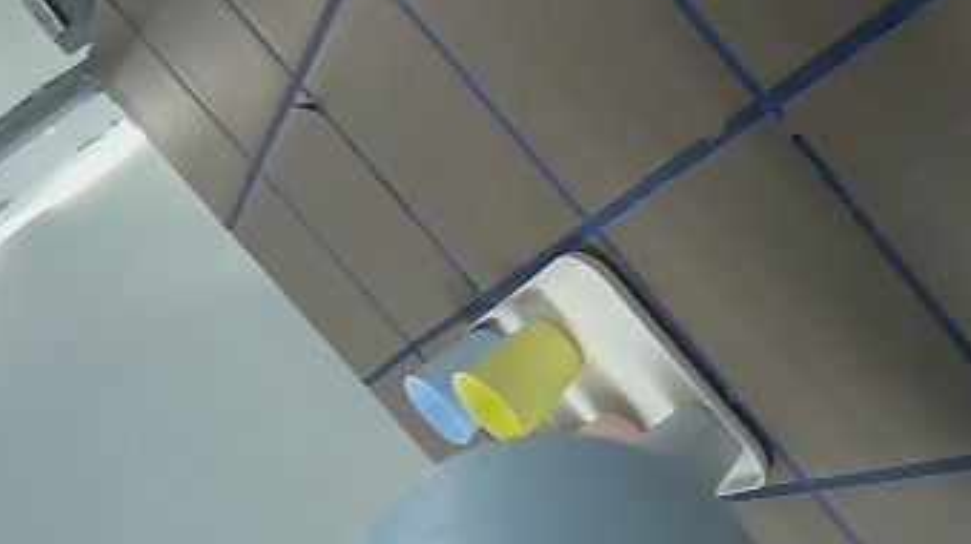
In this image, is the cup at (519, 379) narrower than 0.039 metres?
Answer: Nope
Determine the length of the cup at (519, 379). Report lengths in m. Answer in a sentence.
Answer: The longest side of the cup at (519, 379) is approximately 0.099 metres.
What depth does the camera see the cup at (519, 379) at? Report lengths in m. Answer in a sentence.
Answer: From the lens, the cup at (519, 379) is about 1.036 metres away.
